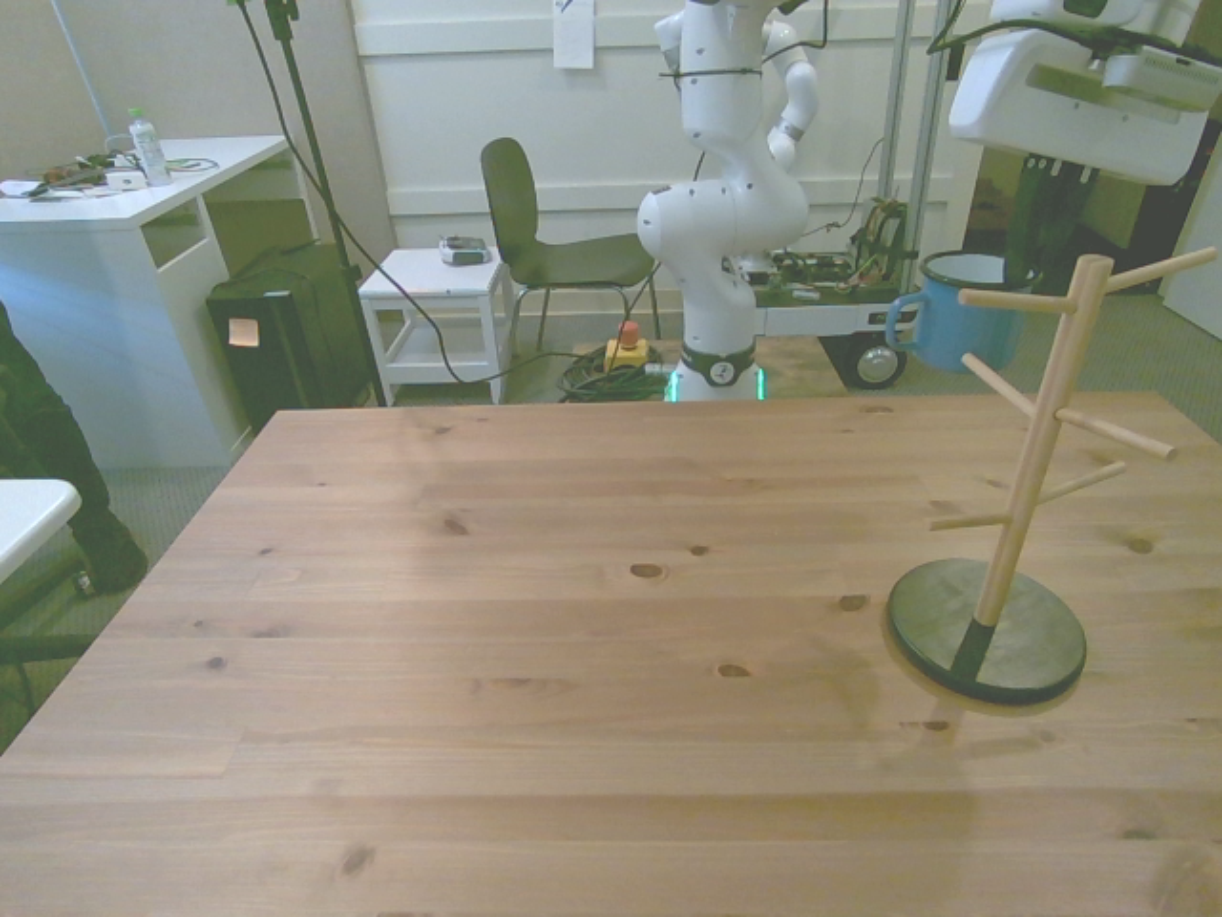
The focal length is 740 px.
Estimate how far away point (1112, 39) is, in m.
0.51
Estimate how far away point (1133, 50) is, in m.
0.51
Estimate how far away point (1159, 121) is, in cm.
54.9
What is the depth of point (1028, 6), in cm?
50.2
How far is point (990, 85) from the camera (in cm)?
51.3
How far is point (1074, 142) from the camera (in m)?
0.54
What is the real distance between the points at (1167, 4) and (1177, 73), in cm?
6.7
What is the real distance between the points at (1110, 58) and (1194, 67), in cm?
9.8
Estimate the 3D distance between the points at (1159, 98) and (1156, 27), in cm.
6.7
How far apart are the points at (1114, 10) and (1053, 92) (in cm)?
5.5
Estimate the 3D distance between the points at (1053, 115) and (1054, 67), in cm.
3.1
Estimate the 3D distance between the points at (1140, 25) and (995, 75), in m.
0.09
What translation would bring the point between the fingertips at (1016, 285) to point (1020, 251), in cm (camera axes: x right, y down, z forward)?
-0.7, -2.3, -1.8
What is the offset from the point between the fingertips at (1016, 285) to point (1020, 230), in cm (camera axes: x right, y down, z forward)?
-0.8, -3.9, -1.9
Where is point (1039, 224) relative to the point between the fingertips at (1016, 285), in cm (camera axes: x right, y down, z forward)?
0.1, -4.0, -3.0
